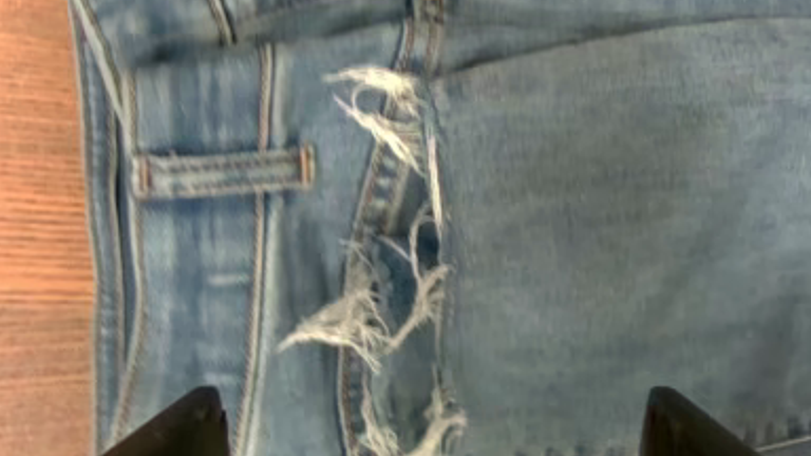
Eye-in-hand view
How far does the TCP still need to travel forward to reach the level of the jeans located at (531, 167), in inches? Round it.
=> Roughly 6 in.
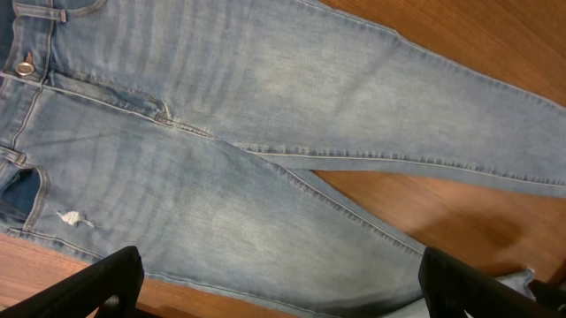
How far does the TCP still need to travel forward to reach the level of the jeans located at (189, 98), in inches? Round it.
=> Roughly 12 in.
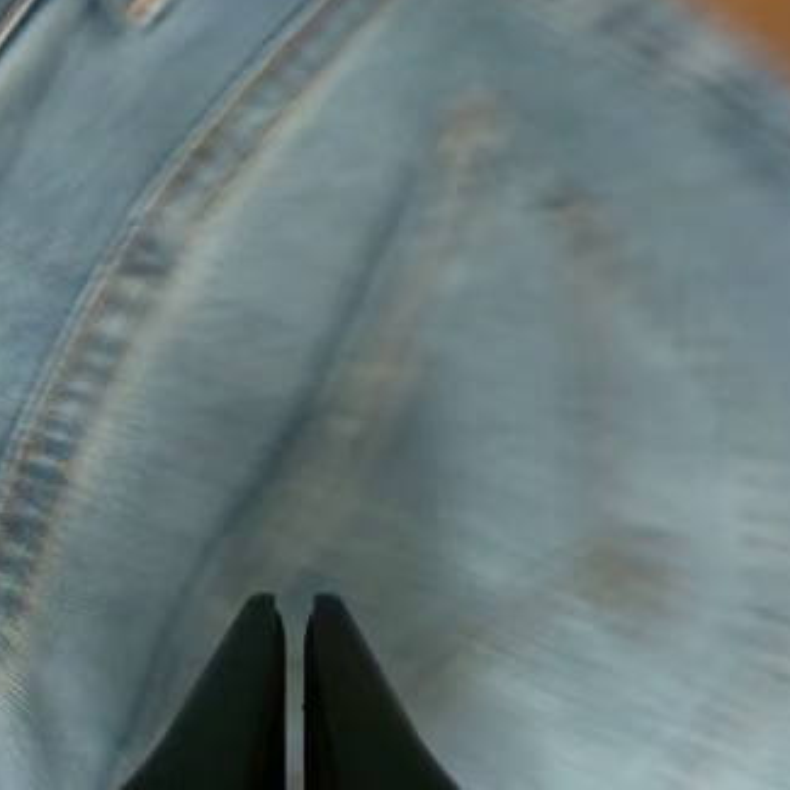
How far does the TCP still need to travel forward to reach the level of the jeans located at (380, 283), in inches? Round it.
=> Roughly 4 in.
